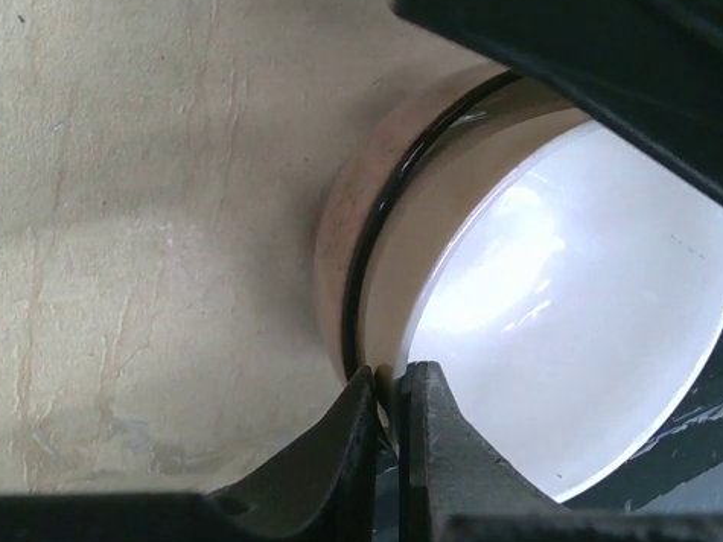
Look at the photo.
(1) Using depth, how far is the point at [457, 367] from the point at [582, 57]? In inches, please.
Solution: Looks like 4.7 inches.
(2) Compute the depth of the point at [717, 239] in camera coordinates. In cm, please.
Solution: I'd say 17.9 centimeters.
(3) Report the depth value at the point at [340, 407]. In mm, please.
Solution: Close to 117 millimeters.
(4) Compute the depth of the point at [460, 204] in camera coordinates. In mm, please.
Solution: Roughly 132 millimeters from the viewpoint.
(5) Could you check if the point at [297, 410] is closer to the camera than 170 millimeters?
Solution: No.
